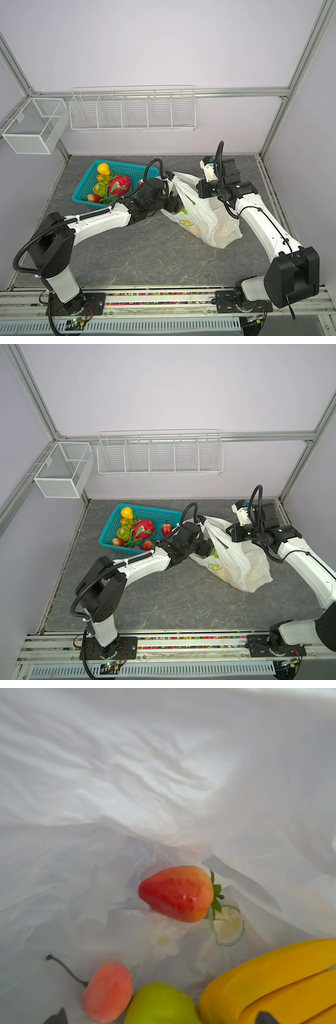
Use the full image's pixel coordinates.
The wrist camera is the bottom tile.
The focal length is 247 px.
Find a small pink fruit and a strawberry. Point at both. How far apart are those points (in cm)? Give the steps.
Small pink fruit: at (107, 992), depth ≈ 19.9 cm
Strawberry: at (175, 893), depth ≈ 23.8 cm
Offset across the image ≈ 9.4 cm
Depth offset = 23.8 - 19.9 = 3.9 cm
Distance = sqrt(offset across the image^2 + depth offset^2) = sqrt(9.4^2 + 3.9^2) = 10.2 cm
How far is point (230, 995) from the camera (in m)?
0.217
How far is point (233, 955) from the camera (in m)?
0.288
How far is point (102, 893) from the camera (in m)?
0.276
